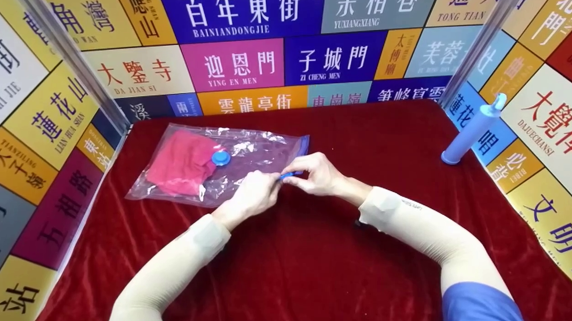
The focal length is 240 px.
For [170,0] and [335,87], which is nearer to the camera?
[170,0]

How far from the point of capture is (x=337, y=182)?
51.6 cm

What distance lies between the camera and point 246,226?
0.610 meters

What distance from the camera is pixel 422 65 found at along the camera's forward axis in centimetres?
82.2

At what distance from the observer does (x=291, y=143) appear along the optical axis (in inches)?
30.53

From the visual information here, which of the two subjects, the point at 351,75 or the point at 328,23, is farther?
the point at 351,75

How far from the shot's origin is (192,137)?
771 mm

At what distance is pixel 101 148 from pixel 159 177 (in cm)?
28.5

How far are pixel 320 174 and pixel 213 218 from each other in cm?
23.7

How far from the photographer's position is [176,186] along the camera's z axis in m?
0.658

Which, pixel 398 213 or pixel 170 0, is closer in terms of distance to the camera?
pixel 398 213

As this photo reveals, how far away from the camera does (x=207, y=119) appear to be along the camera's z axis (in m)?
0.870

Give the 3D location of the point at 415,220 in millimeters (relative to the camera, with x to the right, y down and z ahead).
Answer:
(236, 109, 447)

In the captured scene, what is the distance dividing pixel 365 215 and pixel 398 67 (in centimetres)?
57.1

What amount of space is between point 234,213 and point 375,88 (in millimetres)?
685

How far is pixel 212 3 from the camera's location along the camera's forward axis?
62.1cm

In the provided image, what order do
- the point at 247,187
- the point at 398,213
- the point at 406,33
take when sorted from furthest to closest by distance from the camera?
the point at 406,33 → the point at 247,187 → the point at 398,213

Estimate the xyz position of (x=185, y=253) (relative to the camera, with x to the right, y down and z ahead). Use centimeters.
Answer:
(-17.9, 16.6, 42.2)

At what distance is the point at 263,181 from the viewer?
52.8 centimetres

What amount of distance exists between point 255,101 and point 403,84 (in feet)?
1.753

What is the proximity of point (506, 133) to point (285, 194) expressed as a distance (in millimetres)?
667

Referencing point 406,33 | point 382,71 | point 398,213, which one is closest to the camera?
point 398,213

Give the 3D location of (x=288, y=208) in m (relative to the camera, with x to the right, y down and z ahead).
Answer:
(0.007, 0.130, 0.645)
